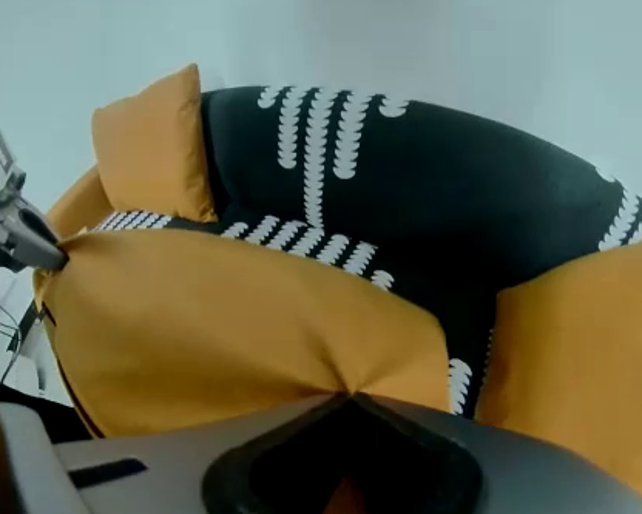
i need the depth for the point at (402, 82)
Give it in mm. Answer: ~362mm
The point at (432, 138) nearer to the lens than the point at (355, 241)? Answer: Yes
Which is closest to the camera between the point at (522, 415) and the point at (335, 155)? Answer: The point at (522, 415)
